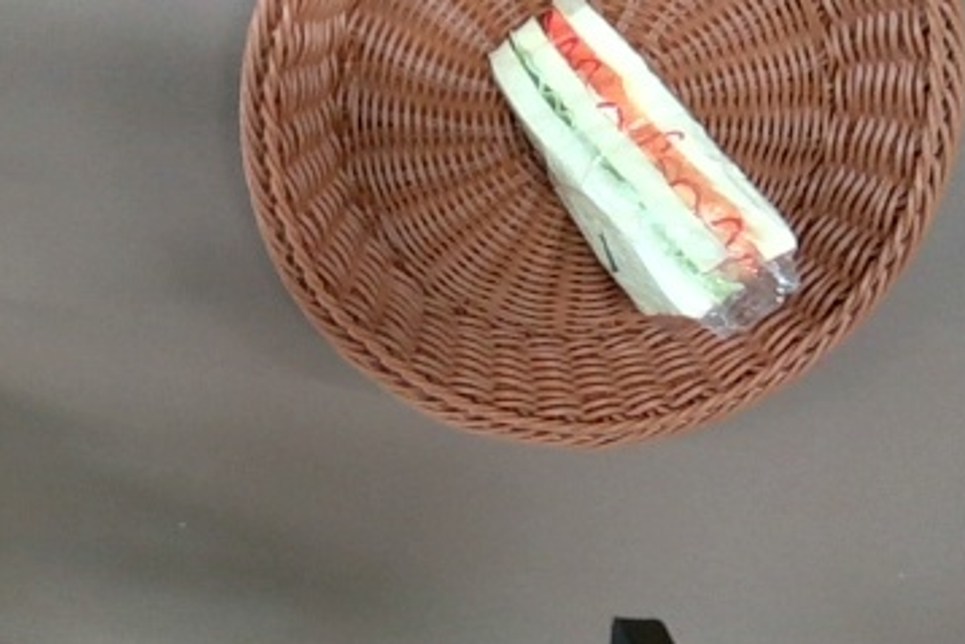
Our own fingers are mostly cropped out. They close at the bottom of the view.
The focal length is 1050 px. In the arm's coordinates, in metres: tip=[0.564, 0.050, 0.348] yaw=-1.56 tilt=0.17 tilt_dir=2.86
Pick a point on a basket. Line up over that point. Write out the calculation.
Basket: at (327, 176)
Spot straight below the gripper: (390, 177)
Error right in the image ≈ -0.027 m
Error up in the image ≈ 0.002 m
Image right, in the arm's axes = (cos(yaw), sin(yaw)) = (cos(-1.56), sin(-1.56)) = (0.011, -1.000)
Image up, in the arm's axes = (-sin(yaw), cos(yaw)) = (1.000, 0.011)
Move = error right * image right + error up * image up = -0.027 * (0.011, -1.000) + 0.002 * (1.000, 0.011) = (0.002, 0.027) m
Goal = tip + move = (0.564, 0.050) + (0.002, 0.027) = (0.566, 0.077) m
Distance to move = sqrt(0.002^2 + 0.027^2) = 0.027 m
Already lined up (within 0.02 m)? 0.027 >= 0.02, so no
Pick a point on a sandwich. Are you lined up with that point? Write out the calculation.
Sandwich: at (637, 163)
Spot straight below the gripper: (390, 177)
Error right in the image ≈ 0.097 m
Error up in the image ≈ 0.021 m
Image right, in the arm's axes = (cos(yaw), sin(yaw)) = (cos(-1.56), sin(-1.56)) = (0.011, -1.000)
Image up, in the arm's axes = (-sin(yaw), cos(yaw)) = (1.000, 0.011)
Move = error right * image right + error up * image up = 0.097 * (0.011, -1.000) + 0.021 * (1.000, 0.011) = (0.022, -0.097) m
Goal = tip + move = (0.564, 0.050) + (0.022, -0.097) = (0.586, -0.047) m
Distance to move = sqrt(0.022^2 + (-0.097)^2) = 0.099 m
Lined up (within 0.02 m)? 0.099 >= 0.02, so no
